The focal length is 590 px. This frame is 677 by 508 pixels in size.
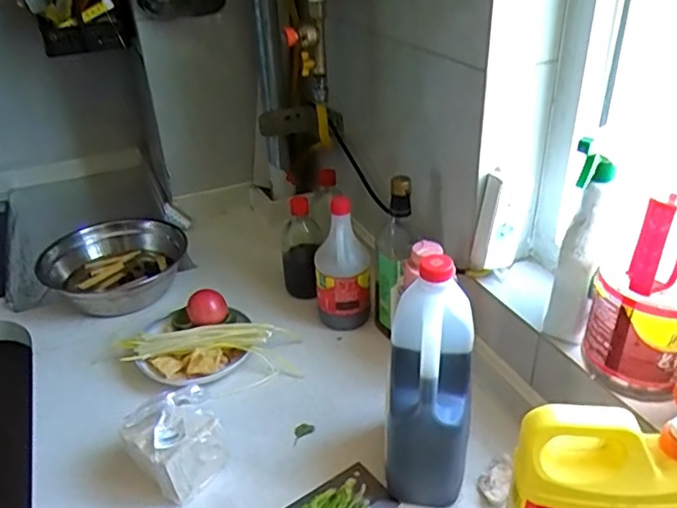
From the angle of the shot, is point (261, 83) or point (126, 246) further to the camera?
point (126, 246)

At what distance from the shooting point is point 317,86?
0.989 meters

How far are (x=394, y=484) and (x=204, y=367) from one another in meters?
0.333

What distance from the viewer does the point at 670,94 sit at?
0.736 m

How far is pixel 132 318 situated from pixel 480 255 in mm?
683

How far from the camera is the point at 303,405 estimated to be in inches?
32.12

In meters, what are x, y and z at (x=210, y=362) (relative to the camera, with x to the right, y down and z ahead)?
(-0.187, 0.159, 0.858)

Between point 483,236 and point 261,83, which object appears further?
point 261,83

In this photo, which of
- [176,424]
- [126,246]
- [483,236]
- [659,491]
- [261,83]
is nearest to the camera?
[659,491]

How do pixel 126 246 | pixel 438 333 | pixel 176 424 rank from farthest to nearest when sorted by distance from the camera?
pixel 126 246 > pixel 176 424 > pixel 438 333

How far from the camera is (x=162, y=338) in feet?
2.961

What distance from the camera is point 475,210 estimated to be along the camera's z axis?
2.602 feet

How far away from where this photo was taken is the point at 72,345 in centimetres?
101.3

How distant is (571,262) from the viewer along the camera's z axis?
64.6cm

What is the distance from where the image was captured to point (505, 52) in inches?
27.23

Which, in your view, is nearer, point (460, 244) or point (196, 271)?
point (460, 244)

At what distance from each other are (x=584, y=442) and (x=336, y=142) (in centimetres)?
75.3

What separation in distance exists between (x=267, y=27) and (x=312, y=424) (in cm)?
78.3

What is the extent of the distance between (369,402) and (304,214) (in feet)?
1.215

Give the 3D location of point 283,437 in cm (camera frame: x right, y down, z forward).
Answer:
(-7.2, 23.9, 76.6)

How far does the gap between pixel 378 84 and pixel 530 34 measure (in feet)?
1.247

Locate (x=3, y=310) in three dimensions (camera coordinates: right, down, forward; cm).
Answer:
(-67.4, 11.4, 118.0)

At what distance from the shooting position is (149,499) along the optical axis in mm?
699
